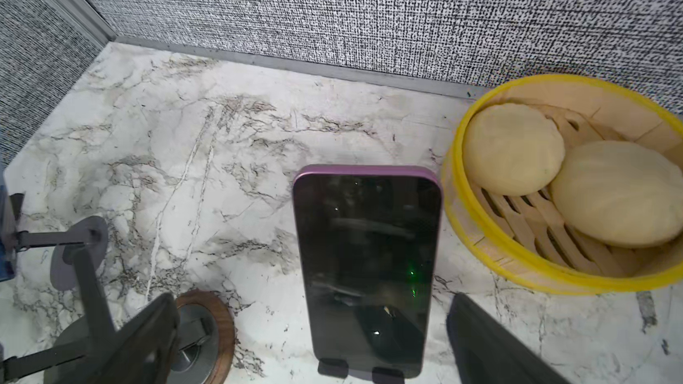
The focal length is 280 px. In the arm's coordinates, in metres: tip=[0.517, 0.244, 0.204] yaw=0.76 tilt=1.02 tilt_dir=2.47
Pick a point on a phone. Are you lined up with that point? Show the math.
Phone: pixel (368, 210)
Going straight down, the gripper lands at: (348, 322)
Error right in the picture ≈ 0.019 m
Error up in the picture ≈ 0.042 m
Picture right, in the arm's axes = (cos(yaw), sin(yaw)) = (cos(0.76), sin(0.76)) = (0.725, 0.689)
Picture up, in the arm's axes = (-sin(yaw), cos(yaw)) = (-0.689, 0.725)
Move = error right * picture right + error up * picture up = 0.019 * (0.725, 0.689) + 0.042 * (-0.689, 0.725) = (-0.015, 0.044) m
New position = tip + move = (0.517, 0.244) + (-0.015, 0.044) = (0.502, 0.288) m
Distance to move = sqrt((-0.015)^2 + 0.044^2) = 0.046 m
Lined up (within 0.02 m)? 0.046 >= 0.02, so no
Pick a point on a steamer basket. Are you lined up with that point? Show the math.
Steamer basket: pixel (544, 247)
Going straight down, the gripper lands at: (348, 322)
Error right in the picture ≈ 0.149 m
Error up in the picture ≈ 0.051 m
Picture right, in the arm's axes = (cos(yaw), sin(yaw)) = (cos(0.76), sin(0.76)) = (0.725, 0.689)
Picture up, in the arm's axes = (-sin(yaw), cos(yaw)) = (-0.689, 0.725)
Move = error right * picture right + error up * picture up = 0.149 * (0.725, 0.689) + 0.051 * (-0.689, 0.725) = (0.073, 0.140) m
New position = tip + move = (0.517, 0.244) + (0.073, 0.140) = (0.590, 0.384) m
Distance to move = sqrt(0.073^2 + 0.140^2) = 0.158 m
Lined up (within 0.02 m)? 0.158 >= 0.02, so no
